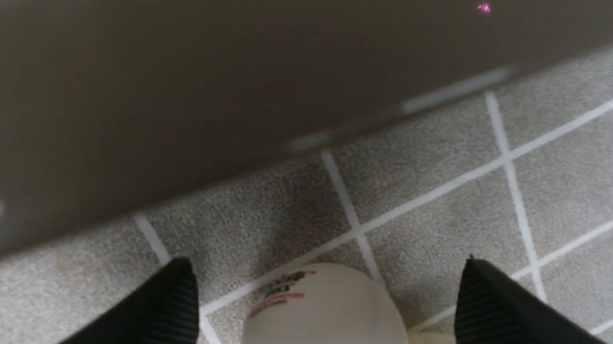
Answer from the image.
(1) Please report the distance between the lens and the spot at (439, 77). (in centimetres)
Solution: 12.7
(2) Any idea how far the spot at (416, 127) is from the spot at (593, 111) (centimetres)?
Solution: 5.6
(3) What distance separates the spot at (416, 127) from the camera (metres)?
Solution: 0.130
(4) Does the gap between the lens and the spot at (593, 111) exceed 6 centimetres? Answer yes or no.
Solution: yes
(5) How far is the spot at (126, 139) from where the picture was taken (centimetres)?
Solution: 11.3
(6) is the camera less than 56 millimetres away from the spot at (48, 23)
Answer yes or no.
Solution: no
